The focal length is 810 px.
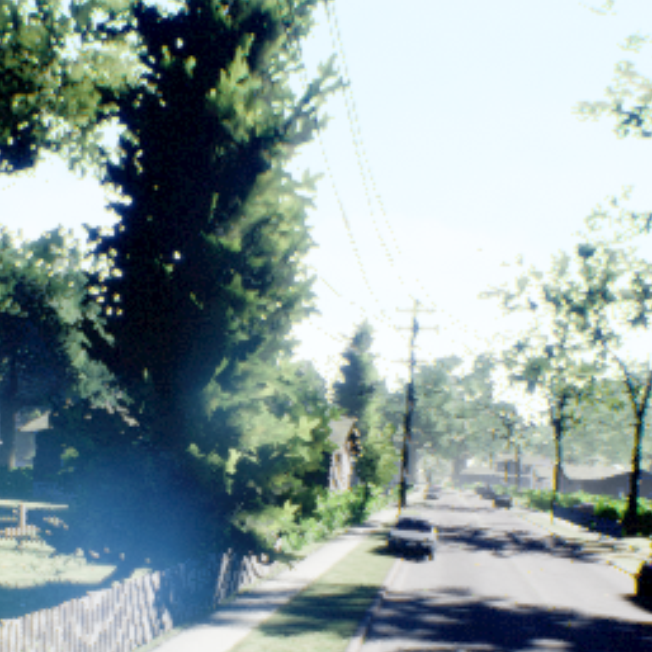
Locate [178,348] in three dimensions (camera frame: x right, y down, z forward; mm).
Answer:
(-3297, 580, 17818)

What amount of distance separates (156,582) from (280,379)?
653 centimetres

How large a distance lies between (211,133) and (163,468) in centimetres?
738

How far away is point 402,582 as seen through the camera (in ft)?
83.5

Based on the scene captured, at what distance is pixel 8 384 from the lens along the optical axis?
68.7 m

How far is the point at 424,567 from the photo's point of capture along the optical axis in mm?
30269

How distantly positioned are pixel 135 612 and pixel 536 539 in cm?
4138

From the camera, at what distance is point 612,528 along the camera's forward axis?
2212 inches

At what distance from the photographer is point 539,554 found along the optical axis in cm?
3983

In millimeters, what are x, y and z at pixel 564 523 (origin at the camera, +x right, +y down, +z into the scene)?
(19820, 17355, 71302)

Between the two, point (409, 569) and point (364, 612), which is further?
point (409, 569)

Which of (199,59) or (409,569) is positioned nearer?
(199,59)

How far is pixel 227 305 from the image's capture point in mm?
17889

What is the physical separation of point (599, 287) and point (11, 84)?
44.5m

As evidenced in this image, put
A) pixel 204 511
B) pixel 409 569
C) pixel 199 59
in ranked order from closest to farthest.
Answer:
pixel 204 511, pixel 199 59, pixel 409 569

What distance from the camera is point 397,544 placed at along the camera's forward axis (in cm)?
3224

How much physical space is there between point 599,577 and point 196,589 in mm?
20707

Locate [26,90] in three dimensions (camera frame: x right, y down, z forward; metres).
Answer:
(-9.80, -7.43, 26.80)

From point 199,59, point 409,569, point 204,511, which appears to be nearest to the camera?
point 204,511

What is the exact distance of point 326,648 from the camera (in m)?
14.4

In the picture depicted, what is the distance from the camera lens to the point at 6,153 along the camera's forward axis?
100 ft

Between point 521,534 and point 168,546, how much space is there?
42032mm

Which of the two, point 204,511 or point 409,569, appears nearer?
point 204,511
